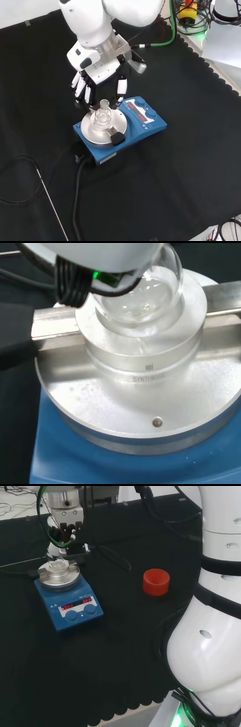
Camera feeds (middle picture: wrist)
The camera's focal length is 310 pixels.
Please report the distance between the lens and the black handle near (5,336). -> 18.3 cm
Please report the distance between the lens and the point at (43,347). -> 18.9 cm
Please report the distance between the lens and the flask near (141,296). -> 16.4 cm
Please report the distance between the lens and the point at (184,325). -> 17.4 cm
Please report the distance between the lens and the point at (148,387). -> 18.2 cm
